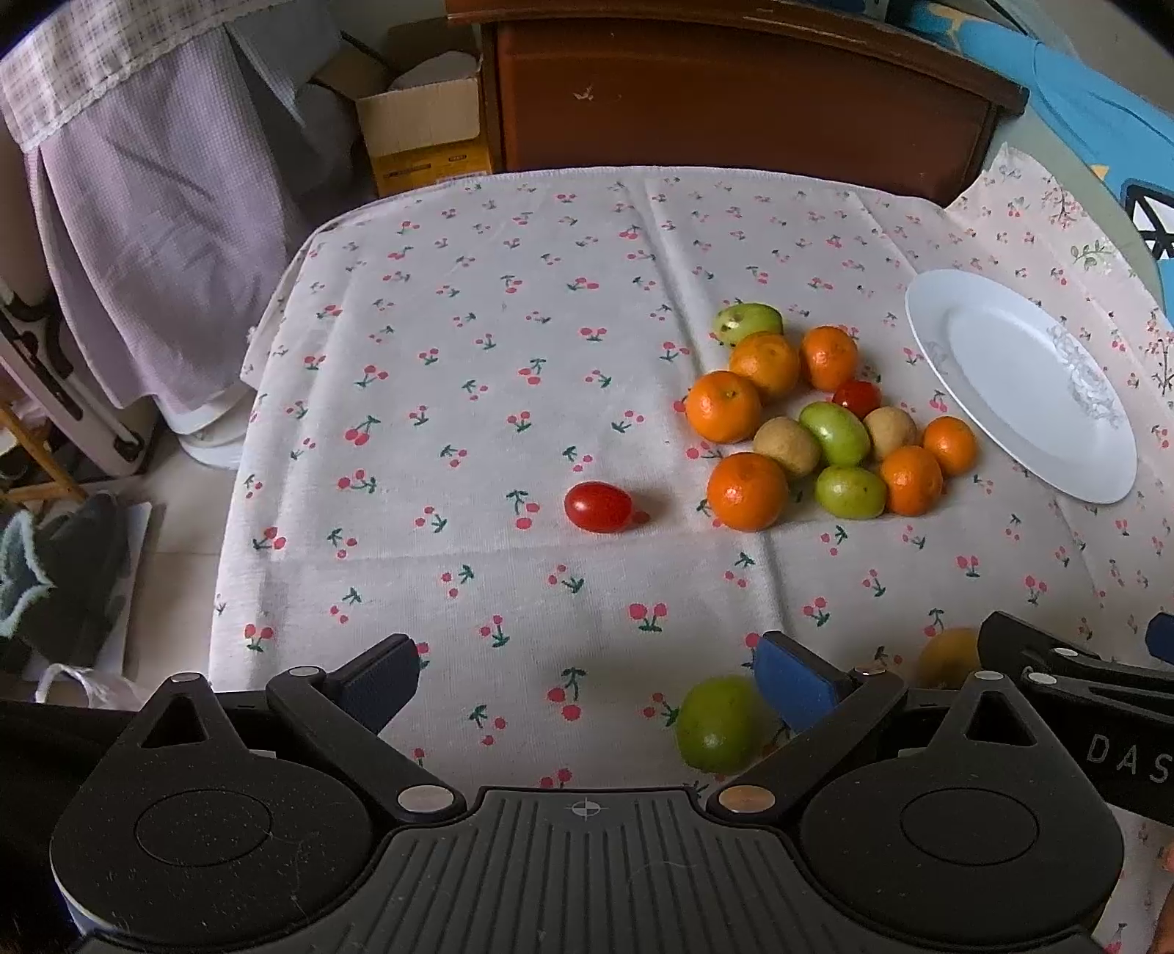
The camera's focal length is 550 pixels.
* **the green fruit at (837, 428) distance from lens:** 21.8 cm.
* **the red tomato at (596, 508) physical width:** 2.6 cm.
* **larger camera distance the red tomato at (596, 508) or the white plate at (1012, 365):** The white plate.
